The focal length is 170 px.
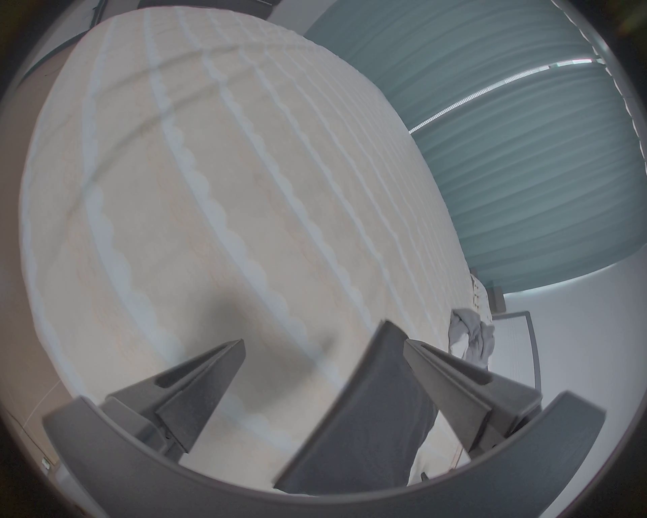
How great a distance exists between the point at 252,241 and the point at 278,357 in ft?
0.30

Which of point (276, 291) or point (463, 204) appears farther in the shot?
point (463, 204)

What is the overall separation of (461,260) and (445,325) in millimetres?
688

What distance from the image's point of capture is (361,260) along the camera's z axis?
21.5 cm

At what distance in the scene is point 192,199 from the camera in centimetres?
10.6

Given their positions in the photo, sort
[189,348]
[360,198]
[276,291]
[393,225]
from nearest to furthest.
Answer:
[189,348] → [276,291] → [360,198] → [393,225]

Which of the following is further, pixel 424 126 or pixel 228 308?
pixel 424 126

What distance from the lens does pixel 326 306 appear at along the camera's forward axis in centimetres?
16.4

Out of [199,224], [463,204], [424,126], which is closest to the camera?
[199,224]

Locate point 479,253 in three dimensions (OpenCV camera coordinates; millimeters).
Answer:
(1390, -52, 1232)

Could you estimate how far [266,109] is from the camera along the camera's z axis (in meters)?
0.17

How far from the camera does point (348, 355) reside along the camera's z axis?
0.17 metres

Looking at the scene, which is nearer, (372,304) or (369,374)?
(369,374)

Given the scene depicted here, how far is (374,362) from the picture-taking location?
0.17 meters

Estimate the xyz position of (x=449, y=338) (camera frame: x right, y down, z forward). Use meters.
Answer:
(0.366, 0.228, 0.409)

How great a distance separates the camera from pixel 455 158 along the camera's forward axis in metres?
1.02

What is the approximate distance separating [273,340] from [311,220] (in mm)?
119

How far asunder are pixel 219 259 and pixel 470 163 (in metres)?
1.64

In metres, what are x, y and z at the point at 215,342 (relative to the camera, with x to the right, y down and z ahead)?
(-0.071, 0.054, 0.097)

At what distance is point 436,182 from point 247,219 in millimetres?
1589

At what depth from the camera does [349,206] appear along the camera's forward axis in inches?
8.97

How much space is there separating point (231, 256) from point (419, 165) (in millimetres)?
890

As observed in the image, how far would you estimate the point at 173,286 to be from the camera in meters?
0.09
